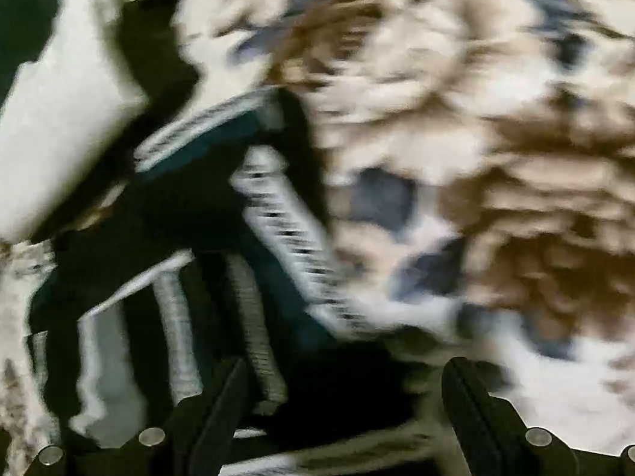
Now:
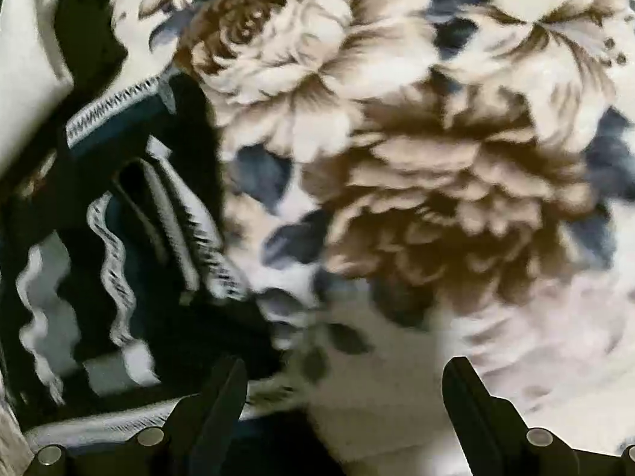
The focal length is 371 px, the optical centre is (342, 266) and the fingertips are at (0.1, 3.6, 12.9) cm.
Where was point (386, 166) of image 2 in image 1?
[524, 187]
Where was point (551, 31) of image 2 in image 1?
out of view
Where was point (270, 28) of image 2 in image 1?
[373, 43]
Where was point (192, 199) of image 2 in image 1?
[302, 227]
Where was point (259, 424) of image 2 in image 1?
[385, 475]
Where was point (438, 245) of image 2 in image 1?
[580, 268]
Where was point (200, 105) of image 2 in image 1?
[300, 125]
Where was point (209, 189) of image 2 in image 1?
[317, 217]
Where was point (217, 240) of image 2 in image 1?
[335, 273]
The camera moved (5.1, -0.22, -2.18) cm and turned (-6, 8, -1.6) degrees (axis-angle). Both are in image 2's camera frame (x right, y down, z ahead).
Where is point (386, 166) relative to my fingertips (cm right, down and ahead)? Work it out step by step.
Same point in image 1: (524, 187)
Lens distortion: too large to triangulate
Depth ≈ 21.8 cm
Right of the camera = (x − centre x) × depth / focal length = (386 − 342) × 21.8 / 371 = 2.6 cm
Down from the camera = (y − centre y) × depth / focal length = (166 − 266) × 21.8 / 371 = -5.9 cm
Offset = (right, down, depth) − fingertips = (2.6, -5.9, 21.8) − (0.1, 3.6, 12.9) = (2.5, -9.5, 8.9) cm
Would the fingertips close on that exact spot? no
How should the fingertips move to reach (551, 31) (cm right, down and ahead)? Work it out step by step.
Same point in image 1: out of view, so can't triangulate
Depth ≈ 18.0 cm
Right of the camera ≈ 13.8 cm
Down from the camera ≈ -15.6 cm
Offset = (right, down, depth) − fingertips = (13.8, -15.6, 18.0) − (0.1, 3.6, 12.9) = (13.7, -19.2, 5.1) cm
Would the fingertips close on that exact spot? no
